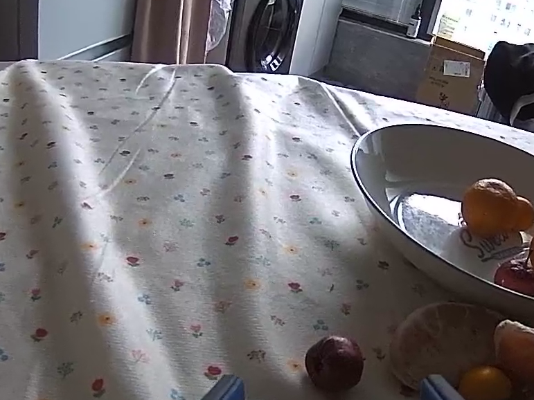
Suppose something hits the red fruit at column 335, row 362 on the side next to the yellow fruit at column 485, row 383. Does the red fruit at column 335, row 362 move right or left in the image? -> left
Would pushing the yellow fruit at column 485, row 383 to the right, as seen from the camera, move it toward the red fruit at column 335, row 362? -> no
If we cropped this photo down to only its right half, would the part of the bowl at column 411, row 162 still be in it? -> yes
